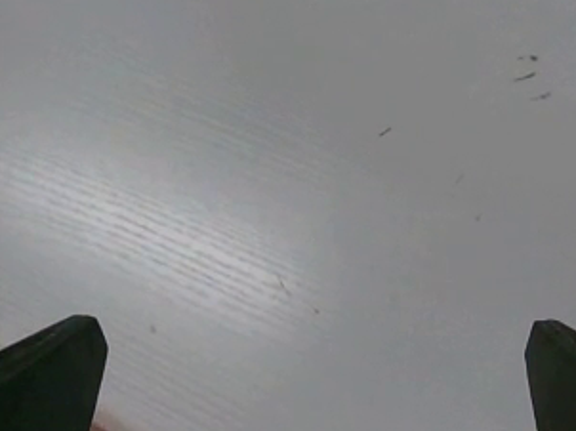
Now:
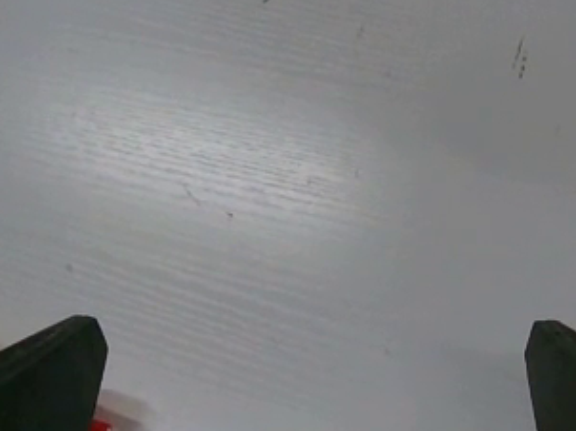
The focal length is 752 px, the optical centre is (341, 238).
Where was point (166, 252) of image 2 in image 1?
[250, 333]
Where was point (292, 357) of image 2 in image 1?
out of view
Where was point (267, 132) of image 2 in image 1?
[363, 246]
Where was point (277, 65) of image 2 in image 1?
[382, 191]
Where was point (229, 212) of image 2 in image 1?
[315, 308]
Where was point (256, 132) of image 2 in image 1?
[353, 243]
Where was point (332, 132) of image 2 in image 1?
[421, 257]
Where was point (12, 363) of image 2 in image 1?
on the gripper
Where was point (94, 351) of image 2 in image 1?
on the gripper
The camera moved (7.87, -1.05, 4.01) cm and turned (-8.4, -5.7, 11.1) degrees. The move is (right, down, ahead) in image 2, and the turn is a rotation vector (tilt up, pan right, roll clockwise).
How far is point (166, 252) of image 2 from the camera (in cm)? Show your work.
In image 1: (250, 333)
Lens distortion: small
With the camera's turn undone = (250, 333) rotated by (8.4, 5.7, -11.1) degrees = (334, 231)
Parallax in x = 334 - 166 = 168 px
Pixels from centre = 334 - 341 = -7 px
Depth = (focal length * move right - pixels from centre * move ahead) / parallax = (752 * 7.87 - (-7) * 4.01) / 168 = (5918.24 - (-28.07)) / 168 = 5946.31 / 168 = 35.4 cm
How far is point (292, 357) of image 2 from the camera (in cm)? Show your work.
In image 1: out of view, so can't triangulate
Depth ≈ 34.1 cm
